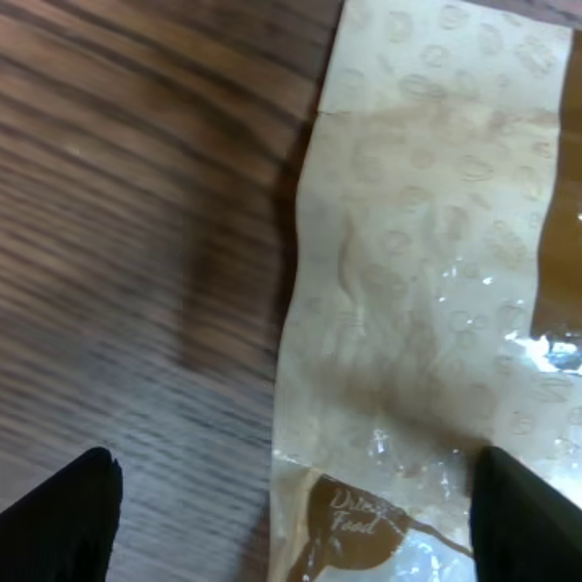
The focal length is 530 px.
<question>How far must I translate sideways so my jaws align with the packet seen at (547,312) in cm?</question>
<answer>right 4.4 cm</answer>
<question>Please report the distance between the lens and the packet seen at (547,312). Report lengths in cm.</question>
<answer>8.8 cm</answer>
